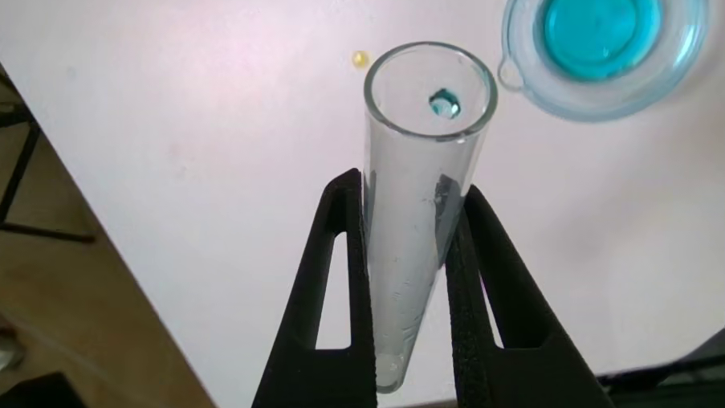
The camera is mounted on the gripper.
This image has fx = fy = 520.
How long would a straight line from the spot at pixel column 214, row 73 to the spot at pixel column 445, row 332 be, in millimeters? approximately 252 millimeters
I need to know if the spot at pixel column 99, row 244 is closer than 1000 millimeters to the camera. no
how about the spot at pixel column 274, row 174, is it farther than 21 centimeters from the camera yes
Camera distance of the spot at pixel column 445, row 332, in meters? approximately 0.383 meters
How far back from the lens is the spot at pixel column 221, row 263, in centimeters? approximately 43.2 centimeters
